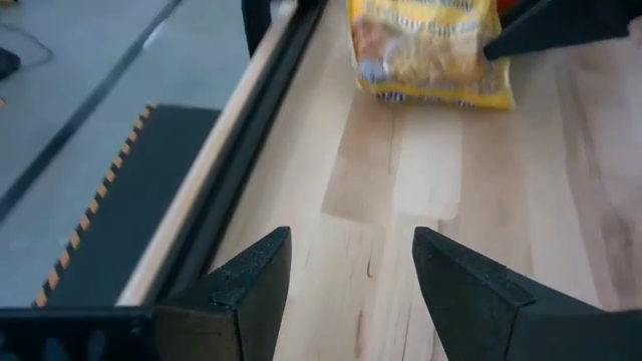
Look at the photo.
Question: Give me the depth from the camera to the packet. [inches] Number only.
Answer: 9.1

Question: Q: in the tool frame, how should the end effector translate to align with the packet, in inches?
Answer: right: 2.3; up: 2.9

